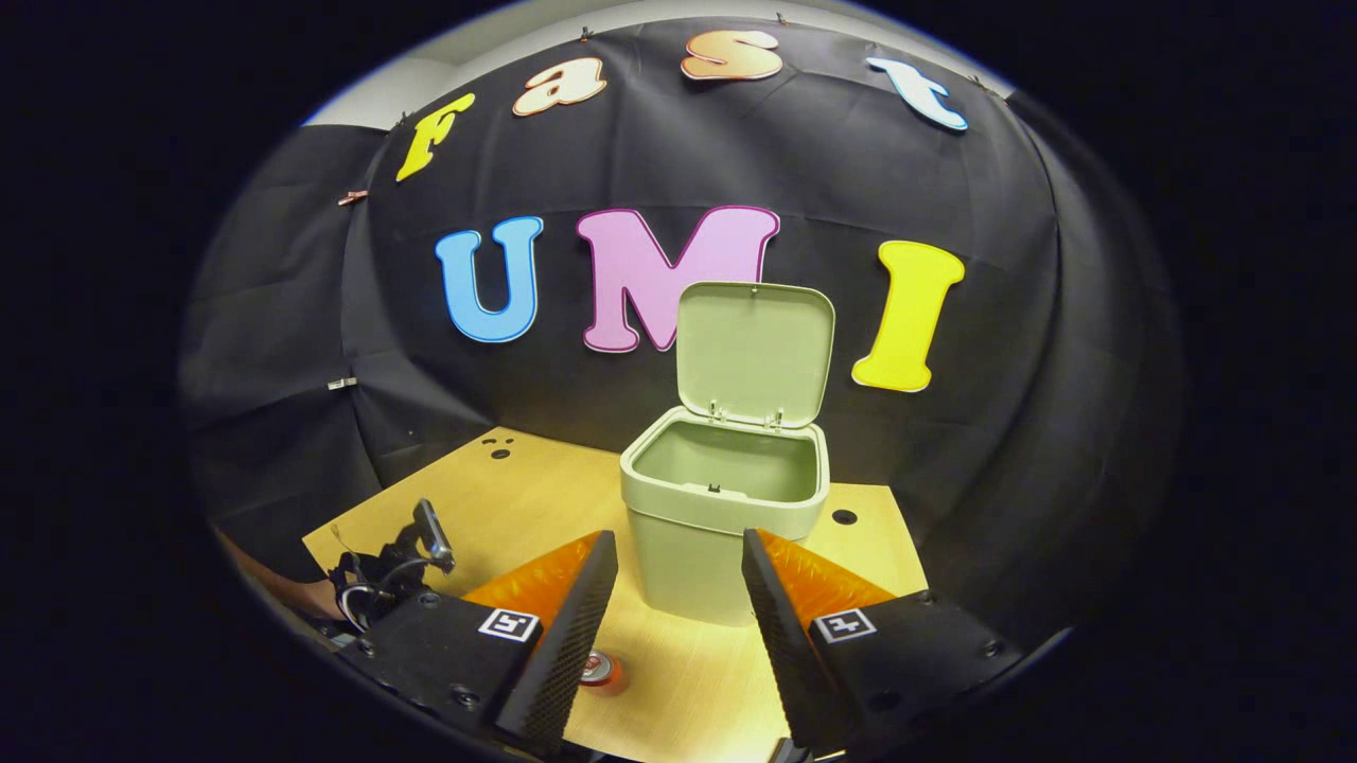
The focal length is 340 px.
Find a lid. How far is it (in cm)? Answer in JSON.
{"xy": [756, 326], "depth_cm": 40.1}
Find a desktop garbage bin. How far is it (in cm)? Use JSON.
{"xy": [727, 462], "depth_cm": 49.1}
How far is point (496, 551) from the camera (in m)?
0.454
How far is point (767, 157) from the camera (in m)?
0.420
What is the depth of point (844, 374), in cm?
56.0
